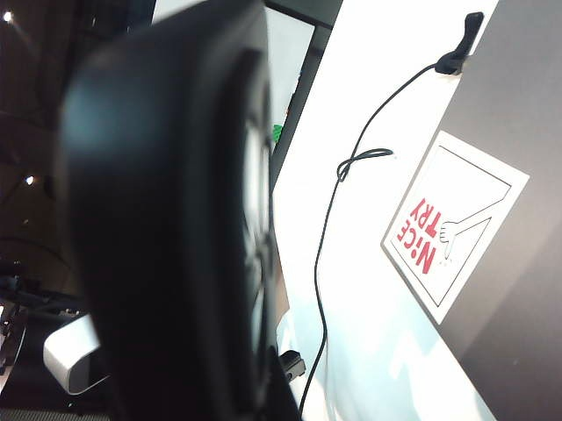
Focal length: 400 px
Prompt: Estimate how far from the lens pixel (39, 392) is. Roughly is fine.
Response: 25 cm

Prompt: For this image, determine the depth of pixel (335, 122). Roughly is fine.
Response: 58 cm

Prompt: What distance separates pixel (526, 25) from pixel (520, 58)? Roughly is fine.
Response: 2 cm

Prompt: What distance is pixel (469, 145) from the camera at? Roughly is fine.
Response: 24 cm

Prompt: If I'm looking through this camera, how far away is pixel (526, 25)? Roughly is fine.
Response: 22 cm

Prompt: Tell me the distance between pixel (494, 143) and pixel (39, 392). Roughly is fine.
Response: 31 cm

